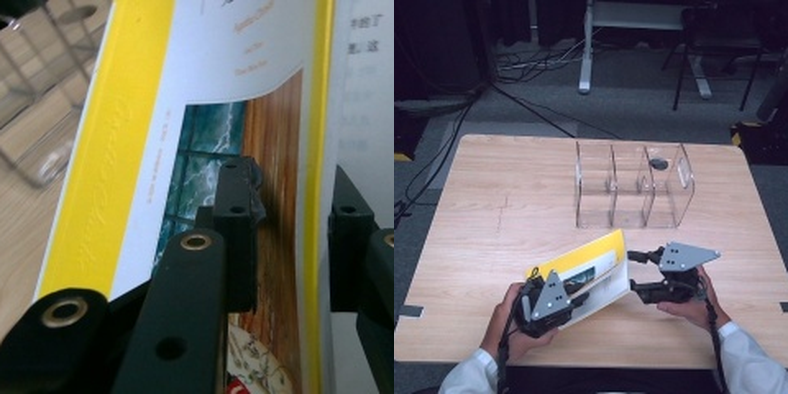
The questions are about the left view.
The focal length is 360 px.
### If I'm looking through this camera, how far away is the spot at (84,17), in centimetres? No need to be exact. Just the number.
45

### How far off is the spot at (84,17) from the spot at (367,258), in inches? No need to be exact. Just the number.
19

